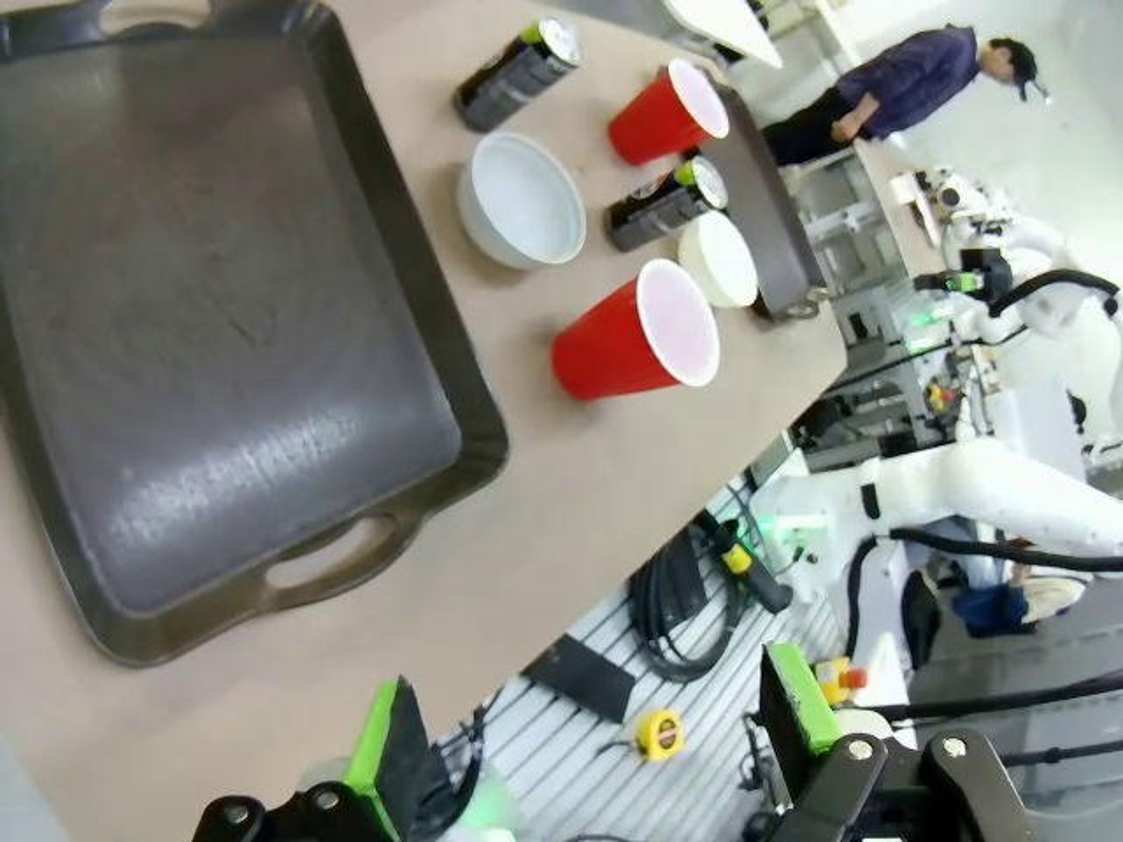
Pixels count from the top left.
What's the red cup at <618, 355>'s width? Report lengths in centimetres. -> 7.9
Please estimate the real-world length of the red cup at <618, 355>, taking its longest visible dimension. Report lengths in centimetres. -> 12.4
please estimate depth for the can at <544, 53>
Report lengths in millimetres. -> 420
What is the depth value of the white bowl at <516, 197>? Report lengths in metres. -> 0.497
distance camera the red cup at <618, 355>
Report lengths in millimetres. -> 452
